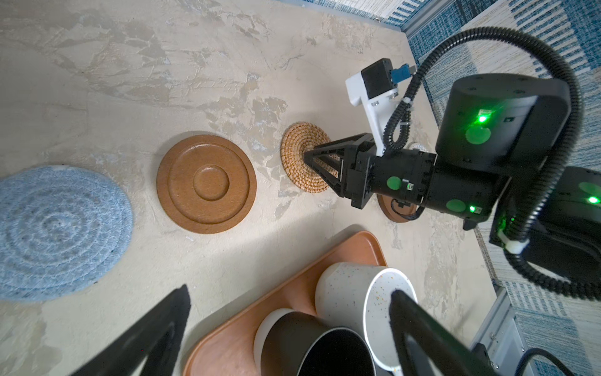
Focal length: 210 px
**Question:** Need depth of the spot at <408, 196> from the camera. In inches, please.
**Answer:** 9.1 inches

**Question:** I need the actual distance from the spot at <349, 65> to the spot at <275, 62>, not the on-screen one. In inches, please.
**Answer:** 7.1 inches

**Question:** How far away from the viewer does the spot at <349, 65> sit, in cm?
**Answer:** 43.6 centimeters

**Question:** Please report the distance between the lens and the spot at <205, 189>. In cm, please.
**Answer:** 24.3 centimeters

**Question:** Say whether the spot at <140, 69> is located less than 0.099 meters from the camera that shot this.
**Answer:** no

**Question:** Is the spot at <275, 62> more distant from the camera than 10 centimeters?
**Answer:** yes

